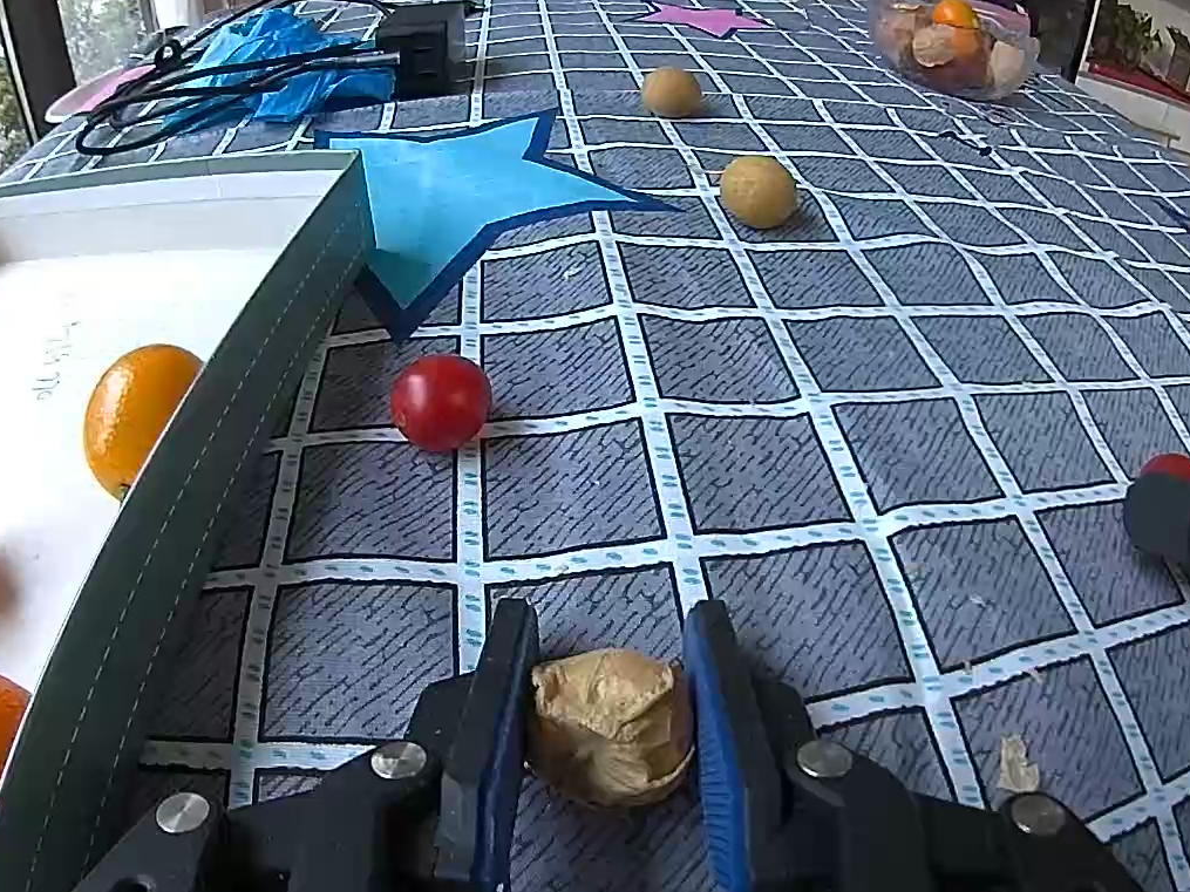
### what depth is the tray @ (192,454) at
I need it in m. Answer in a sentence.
The camera sees the tray @ (192,454) at a depth of 0.125 m.

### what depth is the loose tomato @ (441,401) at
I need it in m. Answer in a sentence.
The camera sees the loose tomato @ (441,401) at a depth of 0.151 m.

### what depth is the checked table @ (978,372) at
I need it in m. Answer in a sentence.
The camera sees the checked table @ (978,372) at a depth of 0.186 m.

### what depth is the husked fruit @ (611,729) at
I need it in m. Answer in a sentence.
The camera sees the husked fruit @ (611,729) at a depth of 0.096 m.

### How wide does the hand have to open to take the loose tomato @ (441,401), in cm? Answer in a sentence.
In reality, the loose tomato @ (441,401) is 2.3 cm wide.

